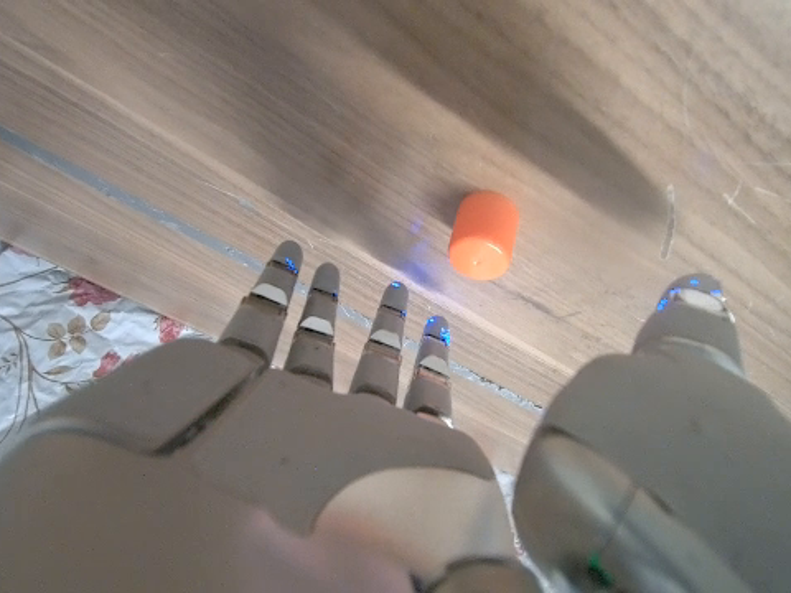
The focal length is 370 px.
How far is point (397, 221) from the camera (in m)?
0.189
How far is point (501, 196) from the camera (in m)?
0.154
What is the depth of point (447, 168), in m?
0.152
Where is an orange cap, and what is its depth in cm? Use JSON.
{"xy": [483, 234], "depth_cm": 14.3}
